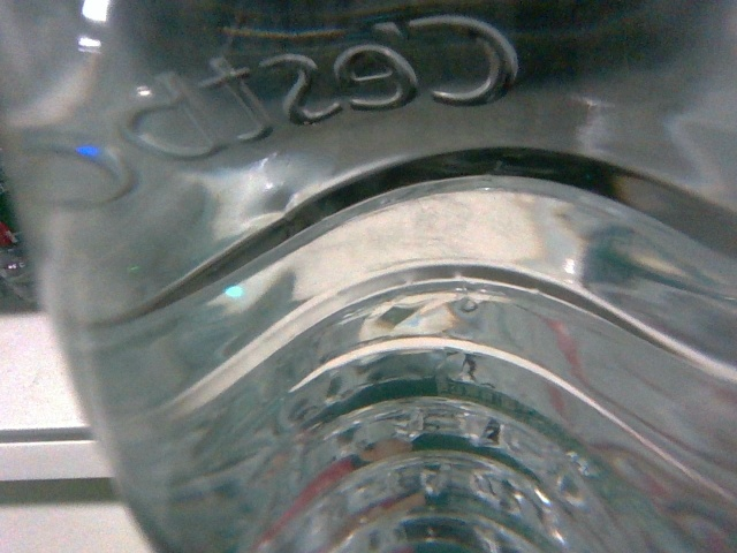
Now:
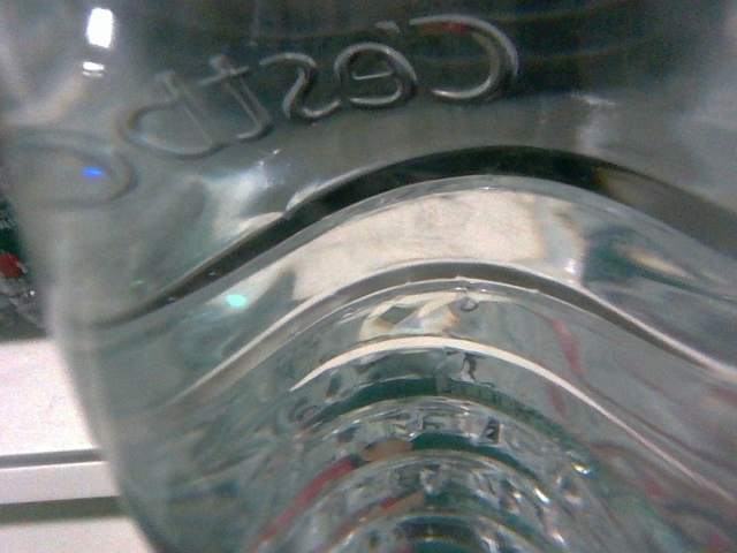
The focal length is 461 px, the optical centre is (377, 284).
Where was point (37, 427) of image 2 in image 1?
[21, 404]
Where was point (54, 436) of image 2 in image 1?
[39, 412]
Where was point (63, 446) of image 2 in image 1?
[48, 423]
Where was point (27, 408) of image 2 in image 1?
[11, 383]
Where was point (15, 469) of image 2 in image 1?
out of view
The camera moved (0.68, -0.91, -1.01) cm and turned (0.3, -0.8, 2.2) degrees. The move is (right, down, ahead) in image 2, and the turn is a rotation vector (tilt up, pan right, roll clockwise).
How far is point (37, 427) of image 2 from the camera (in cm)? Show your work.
Same point in image 1: (21, 404)
Lens distortion: small
Corrected for the turn = (21, 404) rotated by (-0.3, 0.8, -2.2) degrees = (36, 419)
Disparity in y = 419 − 427 = -8 px, too small to triangulate
Depth ≈ 31.2 cm
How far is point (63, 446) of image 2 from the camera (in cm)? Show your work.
Same point in image 1: (48, 423)
Lens distortion: small
Corrected for the turn = (48, 423) rotated by (-0.3, 0.8, -2.2) degrees = (63, 437)
Disparity in y = 437 − 446 = -9 px, too small to triangulate
Depth ≈ 29.5 cm
